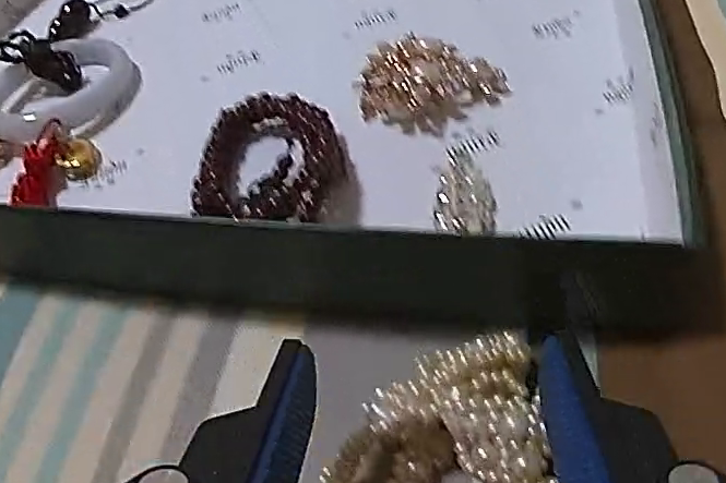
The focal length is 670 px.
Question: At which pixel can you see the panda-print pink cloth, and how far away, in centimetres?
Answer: not found

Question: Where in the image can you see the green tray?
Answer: (270, 249)

